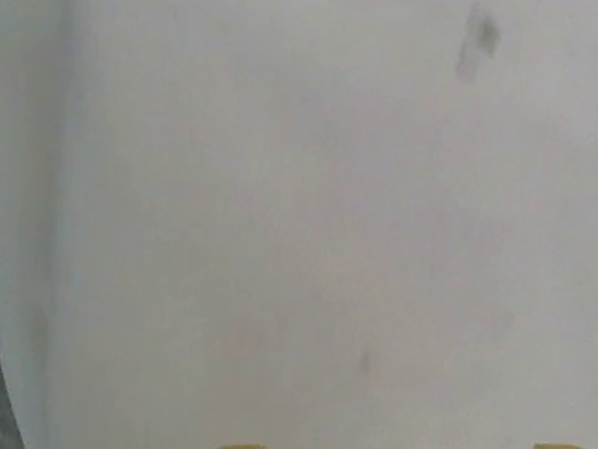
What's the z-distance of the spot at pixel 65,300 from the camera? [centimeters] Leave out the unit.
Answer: 15.9
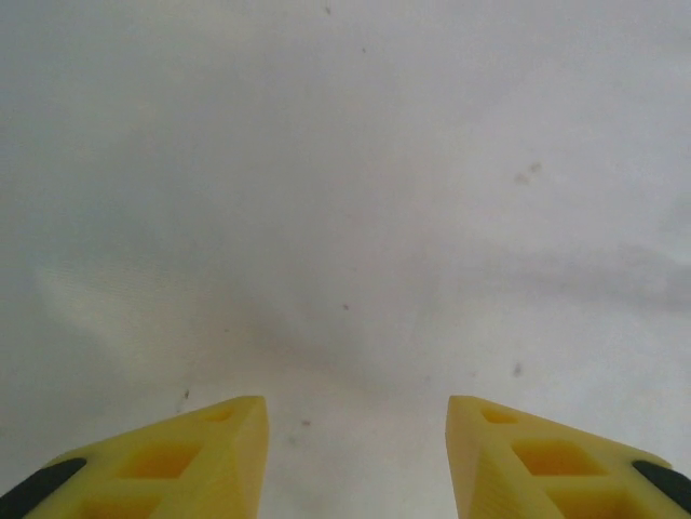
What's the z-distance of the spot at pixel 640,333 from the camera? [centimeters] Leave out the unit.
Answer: 17.9
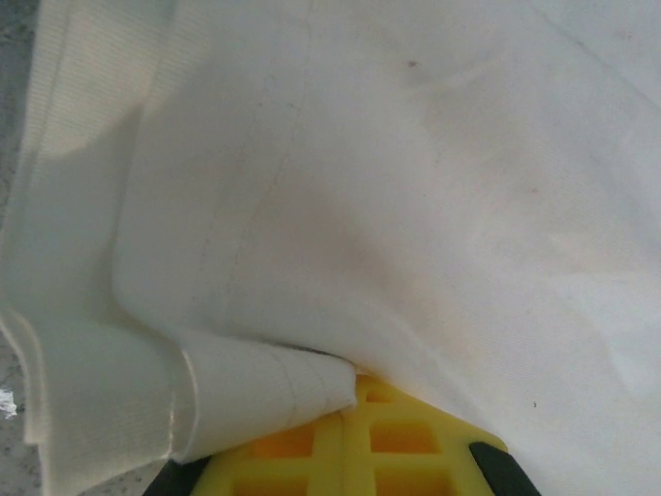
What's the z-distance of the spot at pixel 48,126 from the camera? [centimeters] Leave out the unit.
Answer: 6.4
